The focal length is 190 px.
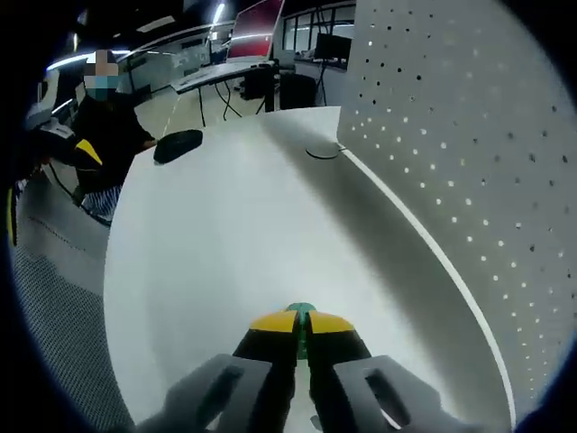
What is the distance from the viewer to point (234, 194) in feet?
0.715

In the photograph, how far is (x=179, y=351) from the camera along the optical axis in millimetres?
107

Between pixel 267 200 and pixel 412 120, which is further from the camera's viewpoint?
pixel 267 200

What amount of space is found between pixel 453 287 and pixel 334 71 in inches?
92.96

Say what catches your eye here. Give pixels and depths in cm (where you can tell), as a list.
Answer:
- green hook (298, 310)
- white desk (226, 226): 18.8 cm
- plate (460, 153)

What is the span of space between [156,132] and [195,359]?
3.461 m

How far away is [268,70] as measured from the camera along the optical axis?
39.9cm

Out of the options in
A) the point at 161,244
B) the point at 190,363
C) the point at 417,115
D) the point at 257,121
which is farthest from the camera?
the point at 257,121

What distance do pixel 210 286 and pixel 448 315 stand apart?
0.767 ft

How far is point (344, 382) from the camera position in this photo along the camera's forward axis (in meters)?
0.045

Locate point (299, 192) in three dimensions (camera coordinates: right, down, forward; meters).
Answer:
(0.000, -0.034, 0.224)

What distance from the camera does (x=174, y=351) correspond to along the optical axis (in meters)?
0.106

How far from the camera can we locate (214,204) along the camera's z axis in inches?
8.15

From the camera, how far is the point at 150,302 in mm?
128

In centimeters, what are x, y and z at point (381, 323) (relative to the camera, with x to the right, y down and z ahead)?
(6.9, 8.6, 13.5)

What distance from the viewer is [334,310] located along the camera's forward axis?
142 millimetres

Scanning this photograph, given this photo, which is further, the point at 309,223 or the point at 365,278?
the point at 309,223

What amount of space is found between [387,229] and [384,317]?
9.8 centimetres
